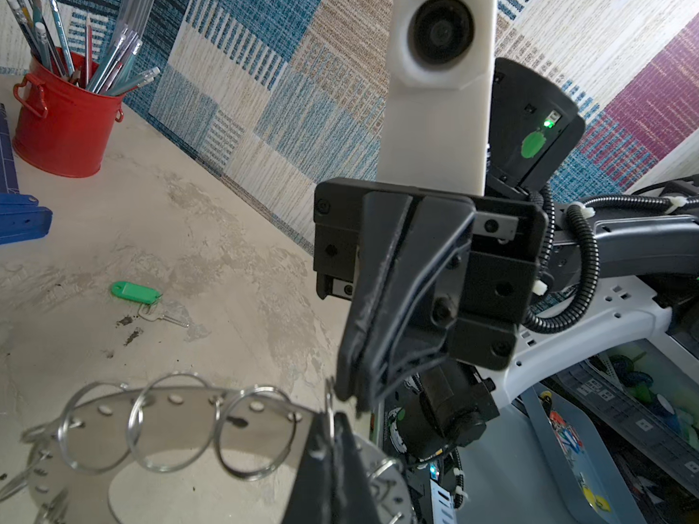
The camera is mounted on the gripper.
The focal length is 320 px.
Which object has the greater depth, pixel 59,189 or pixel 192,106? Pixel 192,106
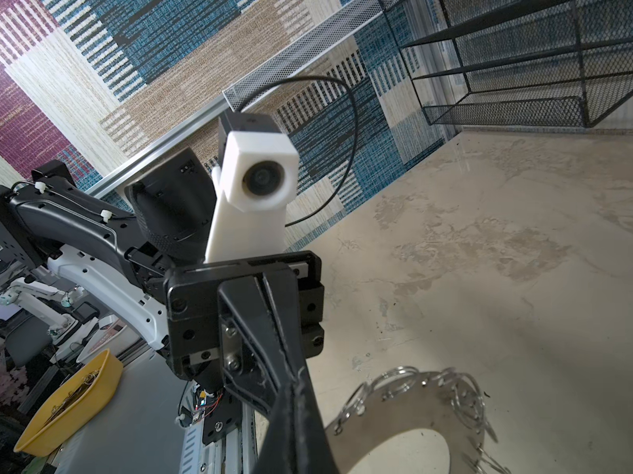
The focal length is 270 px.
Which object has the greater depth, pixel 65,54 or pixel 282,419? Pixel 65,54
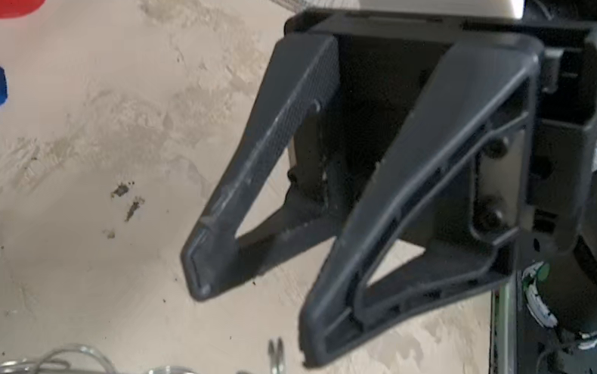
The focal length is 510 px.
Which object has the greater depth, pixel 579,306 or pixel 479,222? Pixel 579,306
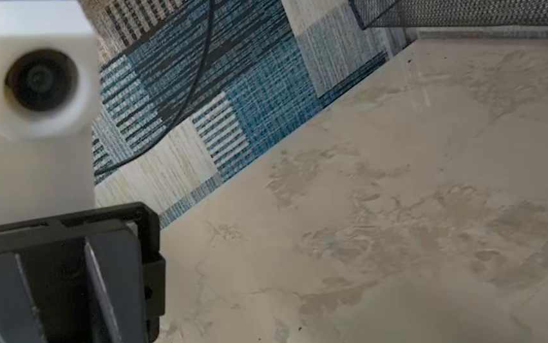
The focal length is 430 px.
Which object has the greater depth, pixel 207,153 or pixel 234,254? Pixel 207,153
